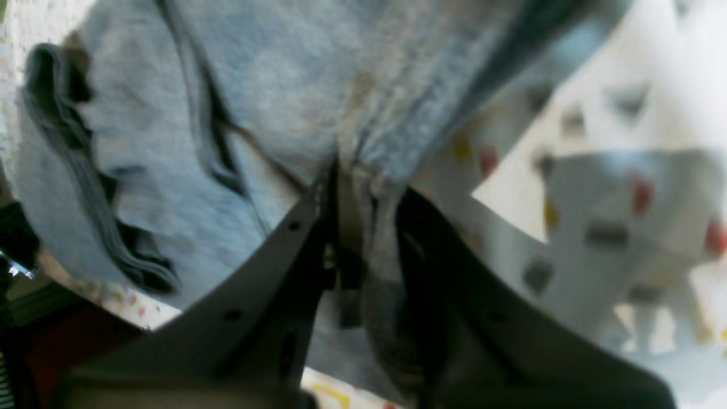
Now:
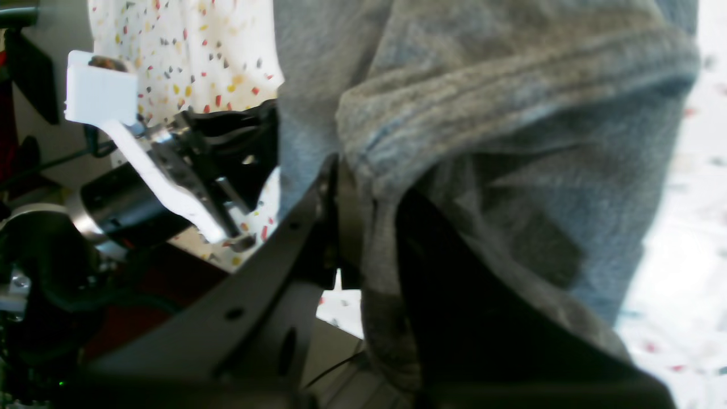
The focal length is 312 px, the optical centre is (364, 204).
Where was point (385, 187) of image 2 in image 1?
moved
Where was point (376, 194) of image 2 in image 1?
moved
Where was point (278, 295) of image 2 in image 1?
on the gripper
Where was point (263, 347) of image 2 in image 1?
on the gripper
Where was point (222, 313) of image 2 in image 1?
on the gripper
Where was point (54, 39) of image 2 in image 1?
out of view
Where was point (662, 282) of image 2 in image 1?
hidden
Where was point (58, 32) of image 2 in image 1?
out of view
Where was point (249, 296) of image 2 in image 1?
on the gripper
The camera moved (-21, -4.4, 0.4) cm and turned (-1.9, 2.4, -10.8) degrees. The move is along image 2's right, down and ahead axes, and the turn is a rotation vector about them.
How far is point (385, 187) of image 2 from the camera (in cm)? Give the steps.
Match in image 1: it moved, so can't triangulate
Estimated depth ≈ 9.4 cm
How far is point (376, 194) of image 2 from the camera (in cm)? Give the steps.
Match in image 1: it moved, so can't triangulate
Estimated depth ≈ 9.5 cm
